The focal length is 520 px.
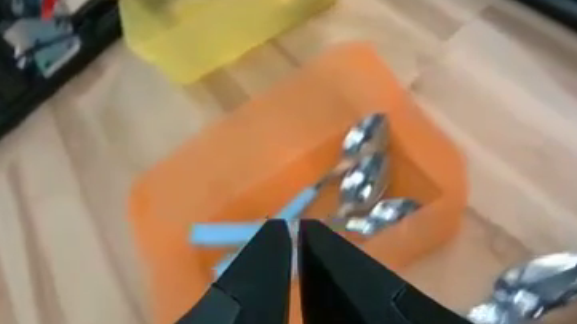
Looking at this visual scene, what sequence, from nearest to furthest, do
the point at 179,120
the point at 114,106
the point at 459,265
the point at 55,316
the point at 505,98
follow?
the point at 459,265
the point at 505,98
the point at 55,316
the point at 179,120
the point at 114,106

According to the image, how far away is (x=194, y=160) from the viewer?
1.177 ft

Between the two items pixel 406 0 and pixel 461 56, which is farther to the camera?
pixel 406 0

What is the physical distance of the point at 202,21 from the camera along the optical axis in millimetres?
418

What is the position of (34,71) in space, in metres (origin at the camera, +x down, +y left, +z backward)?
(-0.097, 0.272, -0.536)

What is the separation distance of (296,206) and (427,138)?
0.341 feet

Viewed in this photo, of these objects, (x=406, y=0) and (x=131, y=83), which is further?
(x=131, y=83)

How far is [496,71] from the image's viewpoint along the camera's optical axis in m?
0.354

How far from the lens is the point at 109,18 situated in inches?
21.49

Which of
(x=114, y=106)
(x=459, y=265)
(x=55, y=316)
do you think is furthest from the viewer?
(x=114, y=106)

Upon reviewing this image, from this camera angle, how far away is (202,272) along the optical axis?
0.363 meters

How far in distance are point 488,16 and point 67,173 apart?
378 millimetres

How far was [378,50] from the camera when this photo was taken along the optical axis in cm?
40.2

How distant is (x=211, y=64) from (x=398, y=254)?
0.246 m

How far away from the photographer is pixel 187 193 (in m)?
0.371

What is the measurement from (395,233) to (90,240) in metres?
0.262

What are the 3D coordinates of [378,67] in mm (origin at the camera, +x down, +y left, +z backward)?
(-57, -54, -320)

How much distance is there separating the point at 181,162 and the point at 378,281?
289 mm

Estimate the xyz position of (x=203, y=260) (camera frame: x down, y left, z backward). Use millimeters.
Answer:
(70, 60, -365)

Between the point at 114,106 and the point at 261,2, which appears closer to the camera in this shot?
the point at 261,2

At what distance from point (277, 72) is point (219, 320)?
38.0 cm

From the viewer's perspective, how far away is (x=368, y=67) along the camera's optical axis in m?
0.331

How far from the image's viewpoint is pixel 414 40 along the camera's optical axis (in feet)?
1.289
